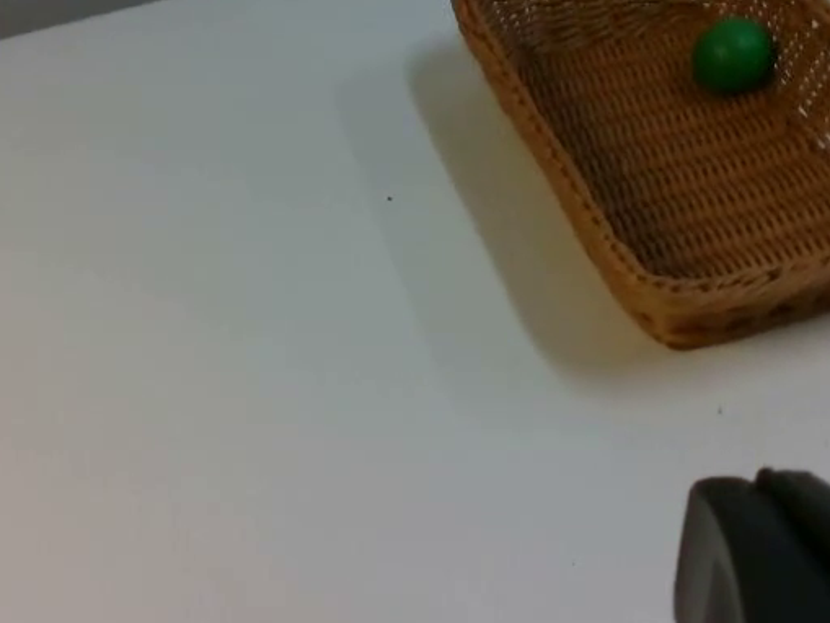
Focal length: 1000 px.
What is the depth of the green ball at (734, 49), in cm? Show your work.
Real size ≈ 4.3 cm
Opposite edges: (734, 18), (734, 92)
Apparent size = 92 - 18 = 74 px
Depth = focal length · real size / apparent size = 1000 · 4.3 / 74 = 58.1 cm
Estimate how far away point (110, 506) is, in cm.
46.5
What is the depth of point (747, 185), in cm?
55.5
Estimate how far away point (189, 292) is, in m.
0.551
